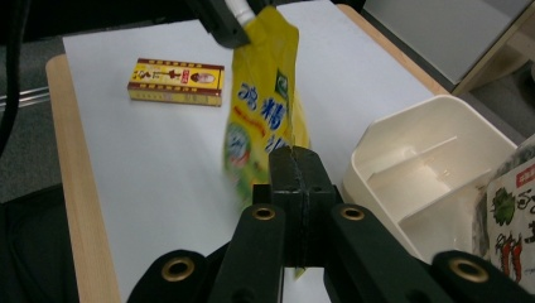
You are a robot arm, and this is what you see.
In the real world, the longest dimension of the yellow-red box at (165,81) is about 12.0 cm.
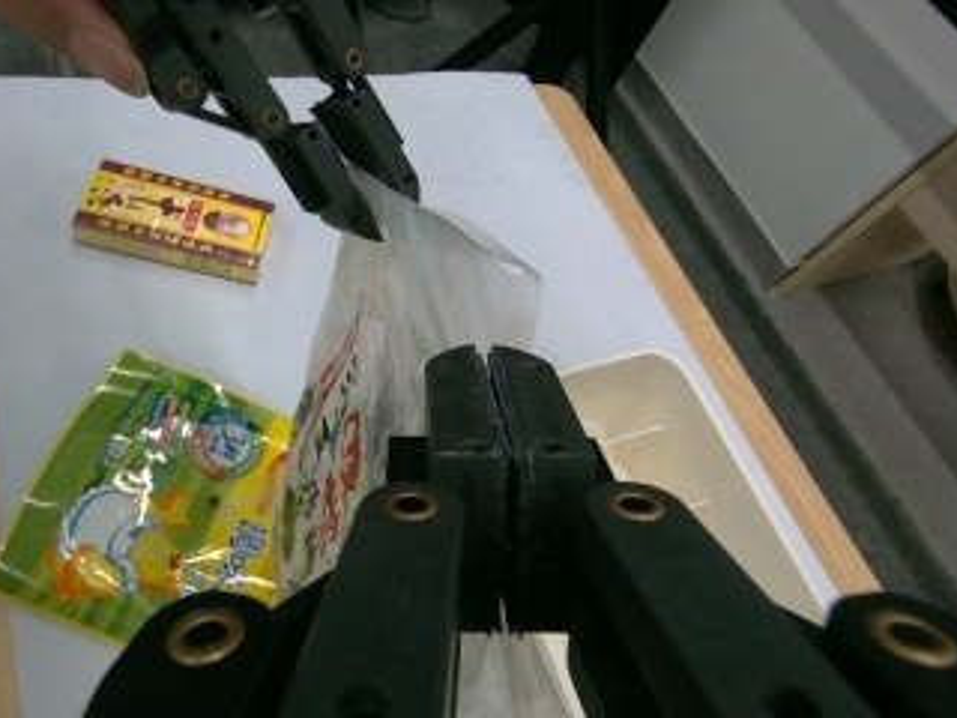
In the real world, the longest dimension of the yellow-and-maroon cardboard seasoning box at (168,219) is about 12.0 cm.
